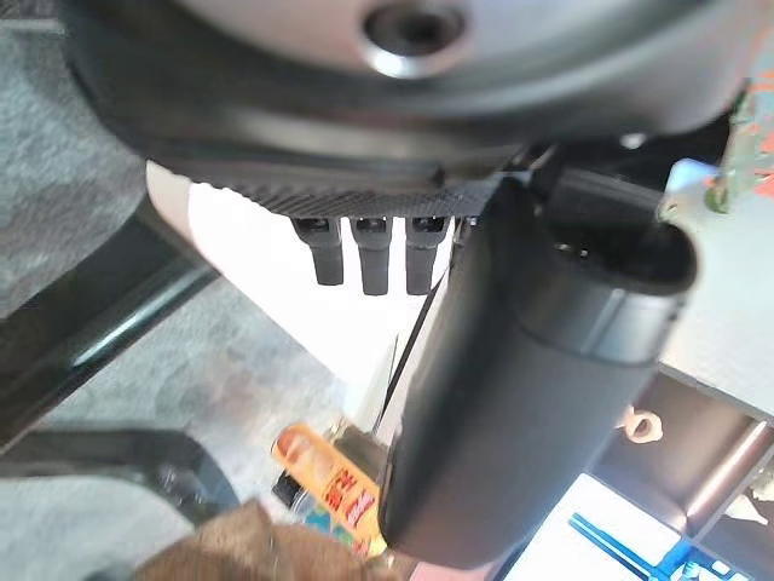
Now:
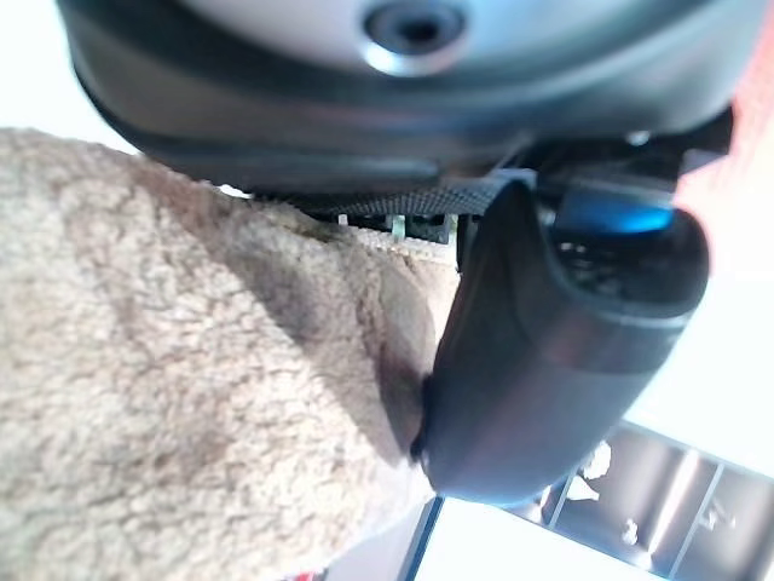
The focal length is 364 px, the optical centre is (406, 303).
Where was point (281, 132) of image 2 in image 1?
on the gripper
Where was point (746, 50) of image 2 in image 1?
on the gripper
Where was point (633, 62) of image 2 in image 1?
on the gripper
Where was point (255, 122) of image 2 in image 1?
on the gripper
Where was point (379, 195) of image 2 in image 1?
on the gripper
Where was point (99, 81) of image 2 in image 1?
on the gripper
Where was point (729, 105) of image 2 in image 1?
on the gripper
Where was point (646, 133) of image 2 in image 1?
on the gripper
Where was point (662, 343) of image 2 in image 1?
on the gripper
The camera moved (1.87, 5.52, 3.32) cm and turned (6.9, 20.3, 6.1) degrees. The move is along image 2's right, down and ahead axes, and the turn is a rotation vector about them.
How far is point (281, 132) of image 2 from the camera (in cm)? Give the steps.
In image 1: it moves with the camera, so can't triangulate
Depth by eye ≈ 5.4 cm
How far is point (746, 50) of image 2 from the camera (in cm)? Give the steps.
In image 1: it moves with the camera, so can't triangulate
Depth by eye ≈ 4.2 cm
